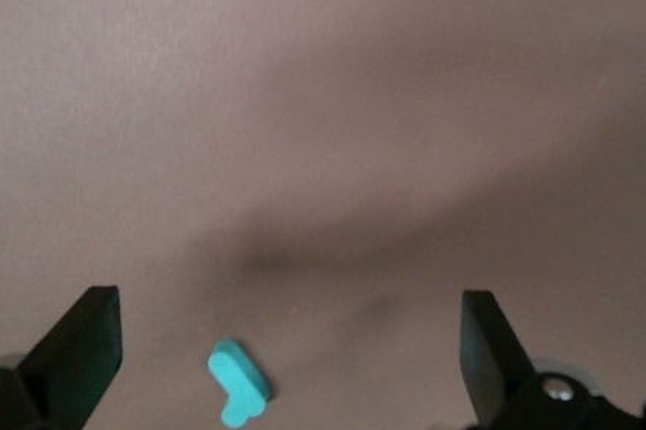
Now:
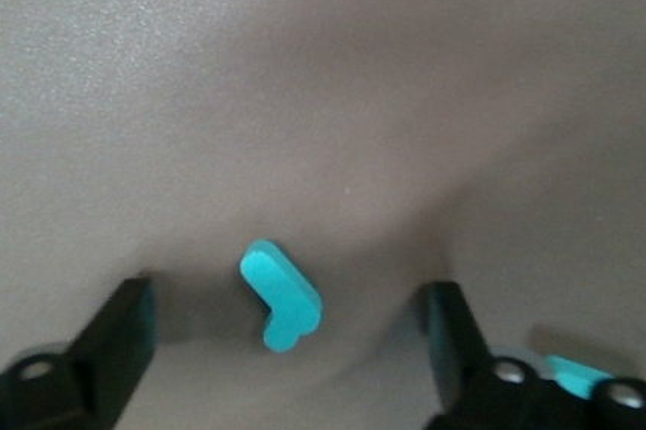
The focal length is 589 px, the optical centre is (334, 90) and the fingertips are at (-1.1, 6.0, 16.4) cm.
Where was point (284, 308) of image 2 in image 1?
[239, 397]
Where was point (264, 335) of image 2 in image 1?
[222, 414]
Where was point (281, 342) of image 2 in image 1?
[235, 421]
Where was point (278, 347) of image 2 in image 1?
[232, 424]
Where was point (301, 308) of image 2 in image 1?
[251, 398]
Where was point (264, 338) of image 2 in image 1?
[222, 416]
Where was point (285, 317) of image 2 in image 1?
[239, 403]
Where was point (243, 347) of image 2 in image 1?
[206, 420]
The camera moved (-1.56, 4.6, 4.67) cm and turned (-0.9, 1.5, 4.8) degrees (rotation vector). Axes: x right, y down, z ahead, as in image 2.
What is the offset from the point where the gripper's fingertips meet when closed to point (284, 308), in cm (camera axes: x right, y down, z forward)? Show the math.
In image 1: (239, 397)
Lens distortion: small
Without the rotation = (239, 397) rotated by (0.9, -1.5, -4.8) degrees = (250, 394)
Shift in y = 394 - 308 = 86 px
Pixels from centre = 394 - 90 = 304 px
Depth = (focal length * move down - pixels from centre * move ahead) / shift = (589 * 4.6 - 304 * 4.67) / 86 = (2709.4 - 1419.68) / 86 = 1289.72 / 86 = 15.0 cm
Right of the camera = (x - centre x) * depth / focal length = (284 - 334) * 15.0 / 589 = -1.3 cm
Down from the camera = (y - centre y) * depth / focal length = (308 - 90) * 15.0 / 589 = 5.6 cm
Offset = (right, down, depth) - fingertips = (-1.3, 5.6, 15.0) - (-1.1, 6.0, 16.4) = (-0.2, -0.4, -1.4) cm
Between the fingers? yes
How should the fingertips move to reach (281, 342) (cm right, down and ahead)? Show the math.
In image 1: (235, 421)
Lens distortion: small
Without the rotation = (235, 421) rotated by (0.9, -1.5, -4.8) degrees = (248, 418)
Shift in y = 418 - 342 = 76 px
Pixels from centre = 418 - 90 = 328 px
Depth = (focal length * move down - pixels from centre * move ahead) / shift = (589 * 4.6 - 328 * 4.67) / 76 = (2709.4 - 1531.76) / 76 = 1177.64 / 76 = 15.5 cm
Right of the camera = (x - centre x) * depth / focal length = (281 - 334) * 15.5 / 589 = -1.4 cm
Down from the camera = (y - centre y) * depth / focal length = (342 - 90) * 15.5 / 589 = 6.6 cm
Offset = (right, down, depth) - fingertips = (-1.4, 6.6, 15.5) - (-1.1, 6.0, 16.4) = (-0.3, 0.6, -0.9) cm
Between the fingers? yes
